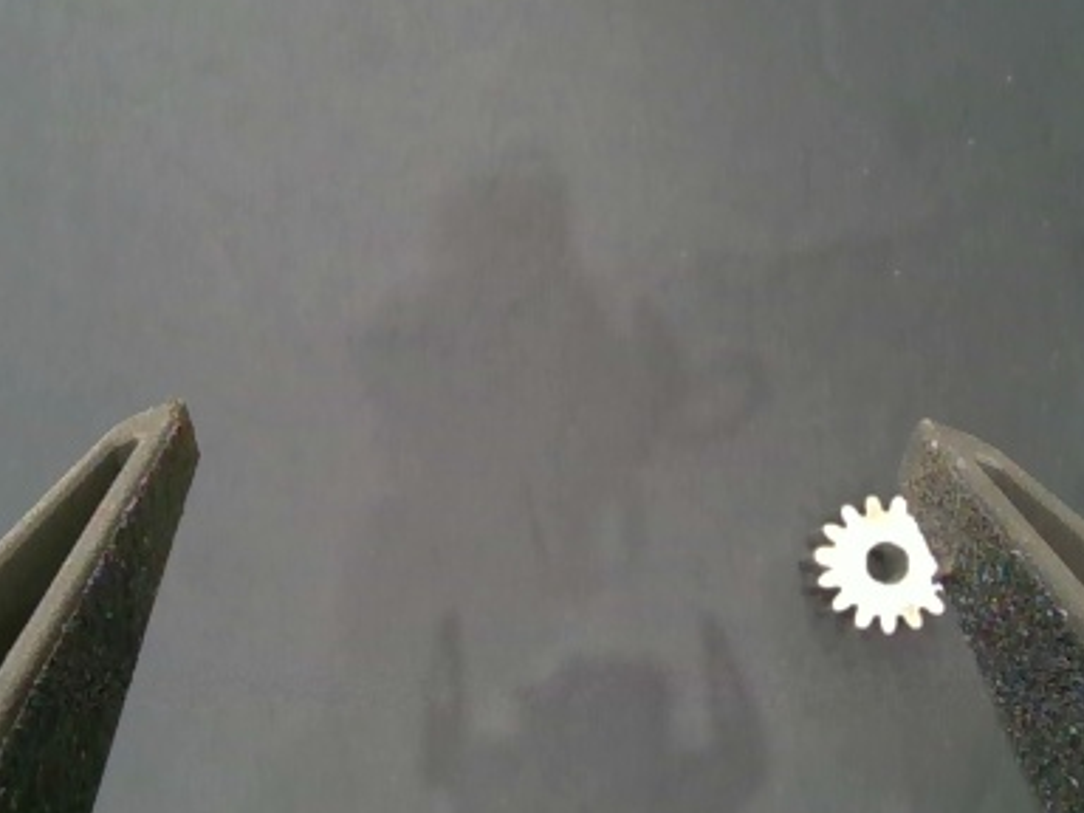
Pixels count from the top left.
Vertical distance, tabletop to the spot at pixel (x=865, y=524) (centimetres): 2
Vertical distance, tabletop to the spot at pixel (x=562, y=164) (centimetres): 0
